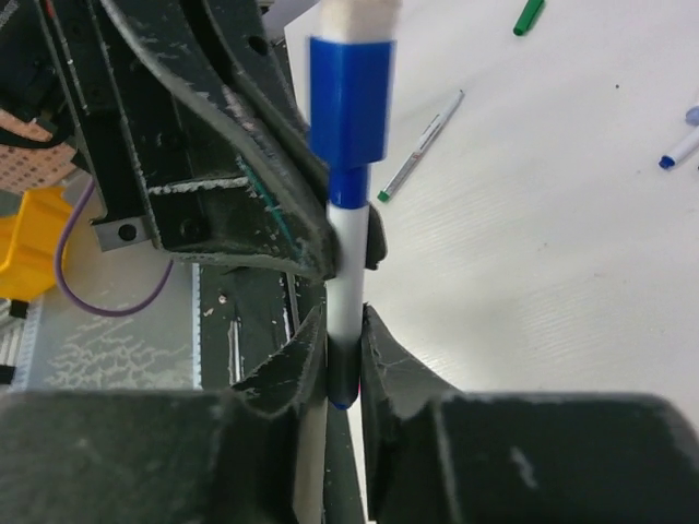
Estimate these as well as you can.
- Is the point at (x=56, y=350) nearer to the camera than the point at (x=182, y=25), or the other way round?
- The point at (x=182, y=25)
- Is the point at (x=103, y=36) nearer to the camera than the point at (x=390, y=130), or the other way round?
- The point at (x=103, y=36)
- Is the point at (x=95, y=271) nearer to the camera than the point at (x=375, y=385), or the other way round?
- The point at (x=375, y=385)
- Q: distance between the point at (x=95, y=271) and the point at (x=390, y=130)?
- 47.7 cm
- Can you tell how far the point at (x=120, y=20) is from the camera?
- 11.5 cm
